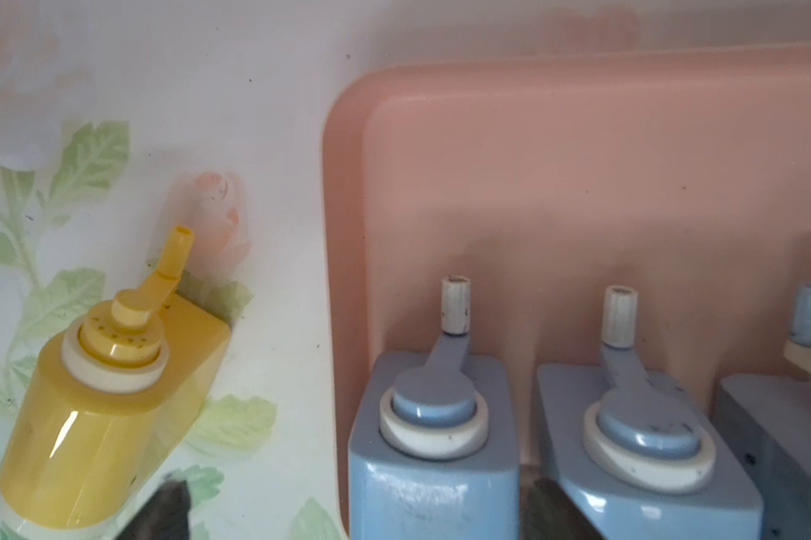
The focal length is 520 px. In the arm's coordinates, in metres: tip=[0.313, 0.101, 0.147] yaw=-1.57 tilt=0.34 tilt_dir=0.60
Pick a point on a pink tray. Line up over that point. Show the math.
Pink tray: pixel (672, 137)
Going straight down, the gripper lands at: (421, 270)
Error right in the image ≈ 0.094 m
Error up in the image ≈ 0.055 m
Image right, in the arm's axes = (cos(yaw), sin(yaw)) = (cos(-1.57), sin(-1.57)) = (0.001, -1.000)
Image up, in the arm's axes = (-sin(yaw), cos(yaw)) = (1.000, 0.001)
Move = error right * image right + error up * image up = 0.094 * (0.001, -1.000) + 0.055 * (1.000, 0.001) = (0.055, -0.094) m
New position = tip + move = (0.313, 0.101) + (0.055, -0.094) = (0.368, 0.007) m
Length of the move = sqrt(0.055^2 + (-0.094)^2) = 0.109 m
Lined up to begin with (within 0.02 m)? 0.109 >= 0.02, so no
